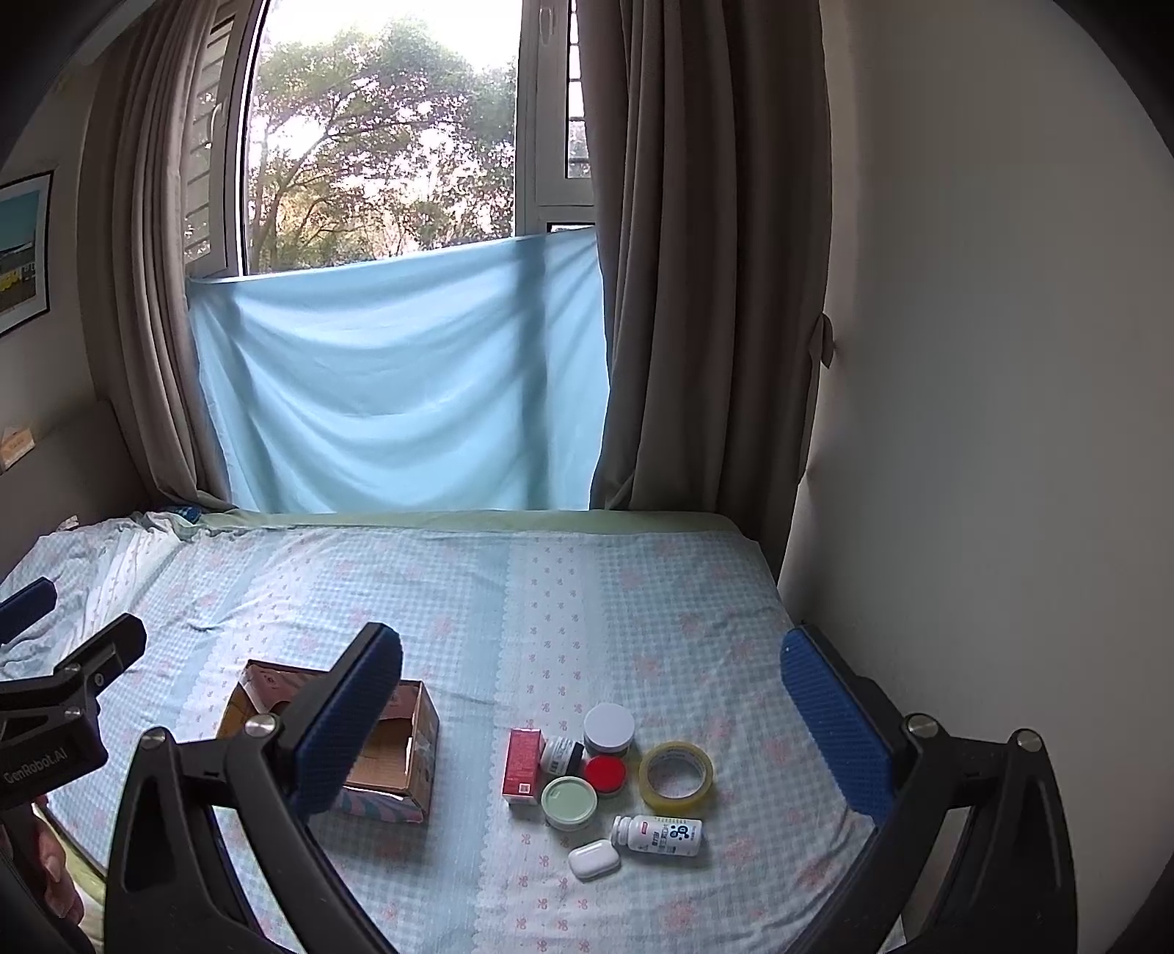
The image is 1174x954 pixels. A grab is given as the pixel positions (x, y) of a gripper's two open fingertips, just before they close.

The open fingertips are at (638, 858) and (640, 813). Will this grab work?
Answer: Yes

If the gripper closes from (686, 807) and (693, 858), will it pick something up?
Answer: No

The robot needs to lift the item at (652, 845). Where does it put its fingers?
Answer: [[630, 811], [640, 862]]

